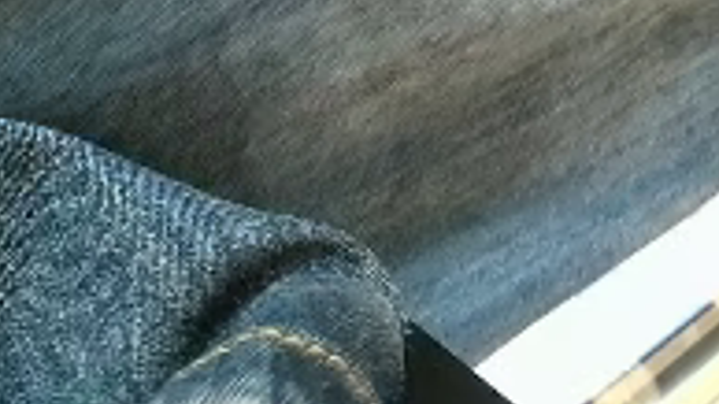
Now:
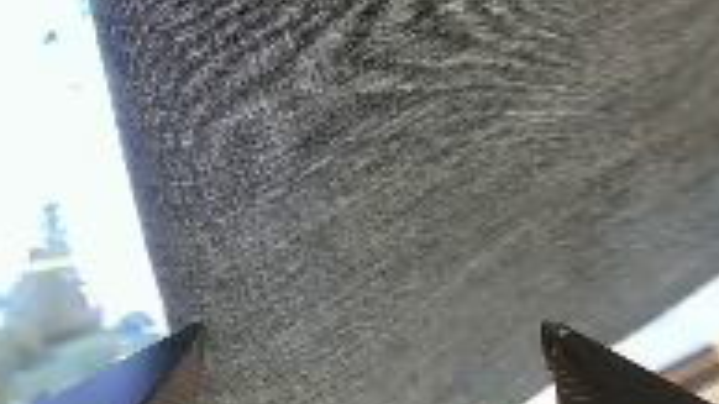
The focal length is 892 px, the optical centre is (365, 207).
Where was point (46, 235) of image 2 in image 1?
out of view
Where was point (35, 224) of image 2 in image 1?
out of view
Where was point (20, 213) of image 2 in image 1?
out of view
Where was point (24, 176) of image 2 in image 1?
out of view
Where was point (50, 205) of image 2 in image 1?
out of view
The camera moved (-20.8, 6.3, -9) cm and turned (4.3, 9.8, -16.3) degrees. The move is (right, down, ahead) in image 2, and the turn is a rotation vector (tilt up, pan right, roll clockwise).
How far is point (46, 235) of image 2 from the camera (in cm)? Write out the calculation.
In image 1: out of view, so can't triangulate
Depth by eye ≈ 21.4 cm
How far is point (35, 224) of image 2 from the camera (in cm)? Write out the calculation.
In image 1: out of view, so can't triangulate
Depth by eye ≈ 21.1 cm
